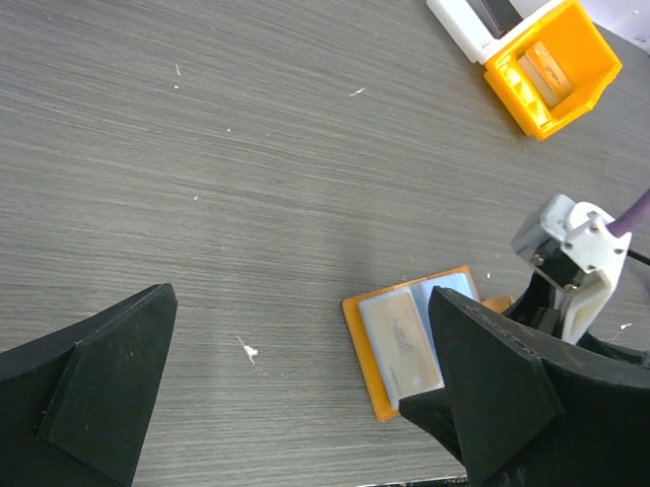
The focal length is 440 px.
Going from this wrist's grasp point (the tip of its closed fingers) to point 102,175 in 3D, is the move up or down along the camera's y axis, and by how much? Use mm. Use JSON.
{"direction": "up", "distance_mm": 69}

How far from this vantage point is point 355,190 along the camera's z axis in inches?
16.72

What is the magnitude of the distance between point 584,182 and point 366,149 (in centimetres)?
36.6

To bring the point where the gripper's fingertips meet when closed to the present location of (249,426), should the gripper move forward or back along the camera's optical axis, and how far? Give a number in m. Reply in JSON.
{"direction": "forward", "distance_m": 0.163}

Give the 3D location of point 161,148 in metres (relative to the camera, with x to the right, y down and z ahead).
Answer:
(-0.130, -0.076, 0.345)

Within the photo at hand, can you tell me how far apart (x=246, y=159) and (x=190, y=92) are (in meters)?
0.074

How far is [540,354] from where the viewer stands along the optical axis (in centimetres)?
8.8

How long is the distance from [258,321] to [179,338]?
6.1 centimetres

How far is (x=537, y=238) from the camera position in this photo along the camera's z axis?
0.216 metres

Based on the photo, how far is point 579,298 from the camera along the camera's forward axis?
0.220 meters

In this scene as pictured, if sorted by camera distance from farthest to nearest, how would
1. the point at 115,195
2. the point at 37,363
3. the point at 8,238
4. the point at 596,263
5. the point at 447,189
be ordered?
1. the point at 447,189
2. the point at 115,195
3. the point at 8,238
4. the point at 596,263
5. the point at 37,363

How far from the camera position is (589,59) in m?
0.618

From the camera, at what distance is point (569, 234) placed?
0.212 metres

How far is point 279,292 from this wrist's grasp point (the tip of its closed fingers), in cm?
20.9

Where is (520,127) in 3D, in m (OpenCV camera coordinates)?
(0.258, -0.154, 0.587)

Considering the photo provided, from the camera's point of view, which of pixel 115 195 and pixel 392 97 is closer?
pixel 115 195

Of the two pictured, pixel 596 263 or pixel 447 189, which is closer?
pixel 596 263

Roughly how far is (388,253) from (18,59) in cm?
33.8

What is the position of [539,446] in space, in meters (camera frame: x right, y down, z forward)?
(0.040, 0.038, 0.082)

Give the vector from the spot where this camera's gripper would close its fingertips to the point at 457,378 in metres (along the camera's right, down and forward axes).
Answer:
(0.046, 0.019, -0.025)

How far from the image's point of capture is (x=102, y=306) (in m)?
0.291

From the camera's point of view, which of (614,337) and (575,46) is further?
(575,46)

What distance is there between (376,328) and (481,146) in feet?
0.947

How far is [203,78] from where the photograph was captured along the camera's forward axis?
383 millimetres

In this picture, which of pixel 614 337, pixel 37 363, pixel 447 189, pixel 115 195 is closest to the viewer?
pixel 37 363

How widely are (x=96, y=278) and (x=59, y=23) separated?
20.8 cm

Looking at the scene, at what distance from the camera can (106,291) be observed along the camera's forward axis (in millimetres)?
295
